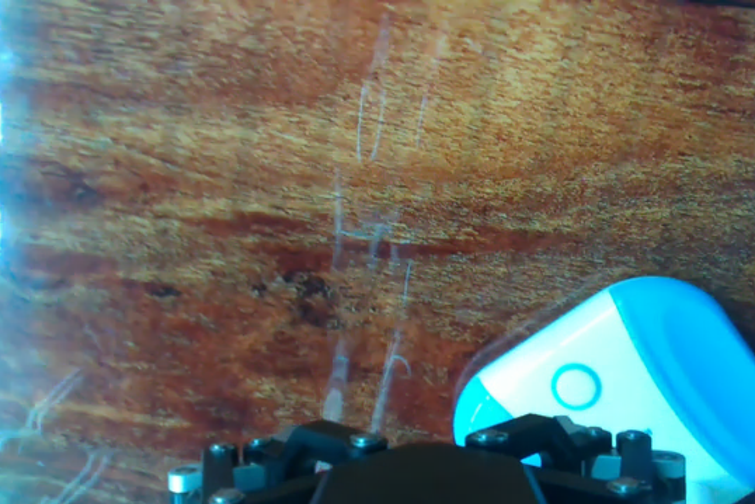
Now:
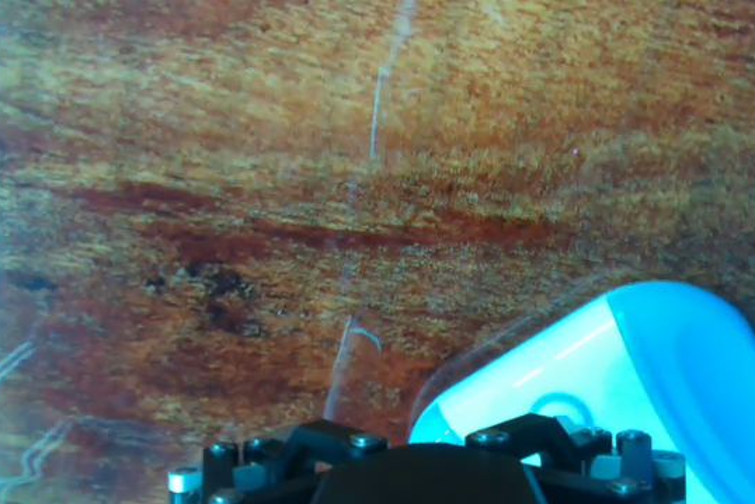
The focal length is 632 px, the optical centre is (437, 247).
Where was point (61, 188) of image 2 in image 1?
[188, 218]
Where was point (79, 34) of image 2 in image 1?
[208, 105]
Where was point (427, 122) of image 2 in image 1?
[466, 161]
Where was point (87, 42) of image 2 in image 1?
[214, 111]
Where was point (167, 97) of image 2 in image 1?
[273, 149]
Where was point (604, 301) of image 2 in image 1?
[607, 293]
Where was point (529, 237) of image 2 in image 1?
[547, 245]
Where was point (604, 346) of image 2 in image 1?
[609, 328]
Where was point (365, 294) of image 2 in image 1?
[420, 292]
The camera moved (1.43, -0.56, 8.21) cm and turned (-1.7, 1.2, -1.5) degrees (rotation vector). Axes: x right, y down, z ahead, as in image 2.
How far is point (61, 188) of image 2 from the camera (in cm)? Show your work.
In image 1: (188, 218)
Lens distortion: small
Corrected for the turn = (188, 218) rotated by (1.7, -1.2, 1.5) degrees = (173, 192)
Disparity in x = 173 - 61 = 112 px
Pixels from centre = 173 - 437 = -264 px
Depth = (focal length × move right - pixels from centre × move ahead) / disparity = (632 × 1.43 - (-264) × 8.21) / 112 = (903.76 - (-2167.44)) / 112 = 3071.2 / 112 = 27.4 cm
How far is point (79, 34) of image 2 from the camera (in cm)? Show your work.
In image 1: (208, 105)
Lens distortion: small
Corrected for the turn = (208, 105) rotated by (1.7, -1.2, 1.5) degrees = (195, 78)
Disparity in x = 195 - 79 = 116 px
Pixels from centre = 195 - 437 = -242 px
Depth = (focal length × move right - pixels from centre × move ahead) / disparity = (632 × 1.43 - (-242) × 8.21) / 116 = (903.76 - (-1986.82)) / 116 = 2890.58 / 116 = 24.9 cm
